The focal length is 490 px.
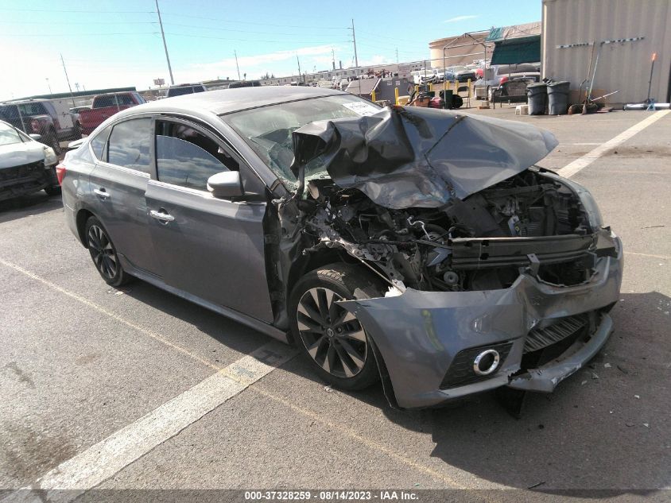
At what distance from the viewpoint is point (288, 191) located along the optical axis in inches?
123

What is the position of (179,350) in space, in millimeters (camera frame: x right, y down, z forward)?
(-1224, 779, 3851)

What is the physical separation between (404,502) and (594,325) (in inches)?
63.5

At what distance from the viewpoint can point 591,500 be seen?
218 centimetres

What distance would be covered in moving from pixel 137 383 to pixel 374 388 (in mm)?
1678

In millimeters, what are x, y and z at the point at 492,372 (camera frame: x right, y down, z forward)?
(780, 600, 2442)

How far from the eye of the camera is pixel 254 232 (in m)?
3.17

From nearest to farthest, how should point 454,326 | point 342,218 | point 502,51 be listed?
point 454,326
point 342,218
point 502,51

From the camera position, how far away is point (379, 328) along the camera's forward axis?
2.53 meters

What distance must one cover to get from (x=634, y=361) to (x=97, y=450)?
3.28m

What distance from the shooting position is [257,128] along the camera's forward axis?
3.57 m

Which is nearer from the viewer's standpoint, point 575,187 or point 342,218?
point 342,218

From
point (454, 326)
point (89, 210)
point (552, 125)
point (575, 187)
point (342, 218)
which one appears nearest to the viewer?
point (454, 326)

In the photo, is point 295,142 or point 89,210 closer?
point 295,142

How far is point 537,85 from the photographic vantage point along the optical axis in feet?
53.0

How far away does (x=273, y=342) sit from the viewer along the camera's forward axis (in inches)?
151

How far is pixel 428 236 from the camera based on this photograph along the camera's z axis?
278 cm

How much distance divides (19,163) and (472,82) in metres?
24.8

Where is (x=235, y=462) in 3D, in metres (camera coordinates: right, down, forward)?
(-0.53, 1.12, 2.62)

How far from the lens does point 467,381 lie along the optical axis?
2.43 meters

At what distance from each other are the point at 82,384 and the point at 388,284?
7.78ft

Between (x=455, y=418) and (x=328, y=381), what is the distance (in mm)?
817

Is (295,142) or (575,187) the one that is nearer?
(295,142)
